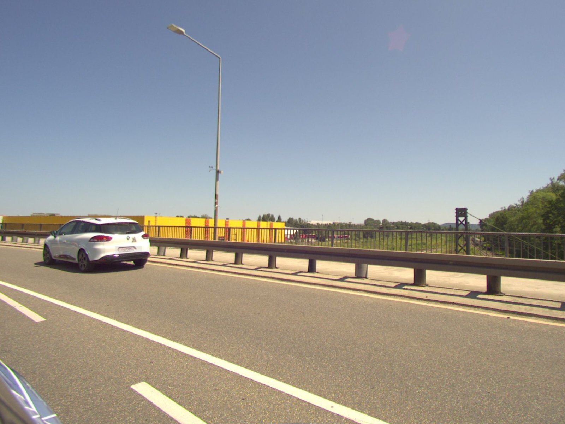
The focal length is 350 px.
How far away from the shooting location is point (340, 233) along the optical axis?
11.2 m

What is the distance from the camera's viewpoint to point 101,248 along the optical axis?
9.13 meters

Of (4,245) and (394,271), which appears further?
(4,245)

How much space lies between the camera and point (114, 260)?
9109mm

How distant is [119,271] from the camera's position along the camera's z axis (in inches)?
388

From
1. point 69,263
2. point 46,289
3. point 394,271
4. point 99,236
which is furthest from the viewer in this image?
point 69,263

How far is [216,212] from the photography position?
15.6 m

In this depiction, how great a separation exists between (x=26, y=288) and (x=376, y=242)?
864cm

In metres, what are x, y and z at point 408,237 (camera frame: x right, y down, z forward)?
(3.52, 0.69, 9.70)

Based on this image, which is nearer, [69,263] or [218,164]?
[69,263]

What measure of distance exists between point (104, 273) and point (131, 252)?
3.00 ft

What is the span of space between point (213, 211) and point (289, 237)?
457 cm

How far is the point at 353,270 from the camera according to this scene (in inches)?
359

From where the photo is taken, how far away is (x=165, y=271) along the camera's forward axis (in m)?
9.76

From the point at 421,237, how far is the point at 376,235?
1491 mm

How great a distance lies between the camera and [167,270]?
9.98 metres

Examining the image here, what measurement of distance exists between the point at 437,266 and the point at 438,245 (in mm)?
3235

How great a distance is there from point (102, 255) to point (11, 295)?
2212 mm

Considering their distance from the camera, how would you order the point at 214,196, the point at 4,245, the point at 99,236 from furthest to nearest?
the point at 4,245
the point at 214,196
the point at 99,236

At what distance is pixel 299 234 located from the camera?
12.2 metres

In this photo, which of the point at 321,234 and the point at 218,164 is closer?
the point at 321,234

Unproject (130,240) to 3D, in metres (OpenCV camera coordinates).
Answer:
(-3.93, 0.71, 9.39)

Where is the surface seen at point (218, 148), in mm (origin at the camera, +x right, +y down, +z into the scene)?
(-2815, -2697, 15654)
